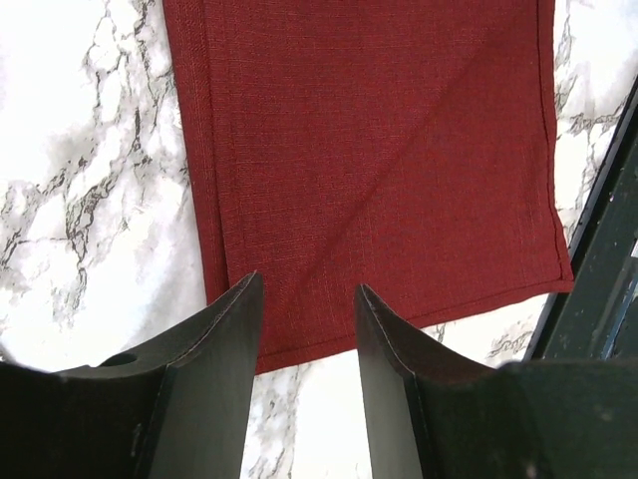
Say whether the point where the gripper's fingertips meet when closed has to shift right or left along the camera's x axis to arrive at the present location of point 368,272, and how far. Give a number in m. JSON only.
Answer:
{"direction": "right", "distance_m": 0.035}

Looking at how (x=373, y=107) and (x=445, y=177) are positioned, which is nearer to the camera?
(x=373, y=107)

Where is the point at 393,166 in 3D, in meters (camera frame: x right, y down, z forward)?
(0.044, -0.048, 0.238)

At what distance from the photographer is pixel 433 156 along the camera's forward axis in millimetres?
246

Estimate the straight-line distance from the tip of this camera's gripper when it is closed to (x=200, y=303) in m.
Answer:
0.089

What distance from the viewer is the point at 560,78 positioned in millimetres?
278

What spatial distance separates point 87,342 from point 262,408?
10.3 centimetres

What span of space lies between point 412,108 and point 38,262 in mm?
220

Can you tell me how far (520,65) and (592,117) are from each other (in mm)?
81

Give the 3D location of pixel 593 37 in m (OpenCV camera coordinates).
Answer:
(0.200, -0.152, 0.284)

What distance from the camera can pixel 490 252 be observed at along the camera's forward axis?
0.880ft

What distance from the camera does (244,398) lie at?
0.120 metres

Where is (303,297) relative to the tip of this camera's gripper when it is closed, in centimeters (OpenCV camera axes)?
(-0.4, 1.2, 7.9)

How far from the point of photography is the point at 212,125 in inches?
7.94

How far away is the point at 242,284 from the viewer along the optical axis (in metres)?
0.142

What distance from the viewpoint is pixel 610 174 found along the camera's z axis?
30.6cm

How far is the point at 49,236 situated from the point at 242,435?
143mm

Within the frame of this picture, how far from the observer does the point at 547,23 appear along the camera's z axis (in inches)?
10.38

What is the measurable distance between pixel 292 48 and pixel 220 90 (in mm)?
46

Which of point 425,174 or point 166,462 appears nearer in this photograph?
point 166,462

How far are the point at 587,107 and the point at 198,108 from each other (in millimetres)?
279

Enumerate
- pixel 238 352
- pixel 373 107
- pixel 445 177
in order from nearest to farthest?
pixel 238 352 < pixel 373 107 < pixel 445 177

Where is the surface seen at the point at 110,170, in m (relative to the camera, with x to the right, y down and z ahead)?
(-0.105, -0.037, 0.193)

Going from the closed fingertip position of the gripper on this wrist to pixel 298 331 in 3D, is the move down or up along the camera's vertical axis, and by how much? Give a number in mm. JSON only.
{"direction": "down", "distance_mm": 32}

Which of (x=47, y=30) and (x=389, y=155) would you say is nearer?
(x=47, y=30)

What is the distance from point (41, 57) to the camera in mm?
179

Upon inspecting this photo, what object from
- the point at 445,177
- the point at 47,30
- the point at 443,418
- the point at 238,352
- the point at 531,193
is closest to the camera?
the point at 443,418
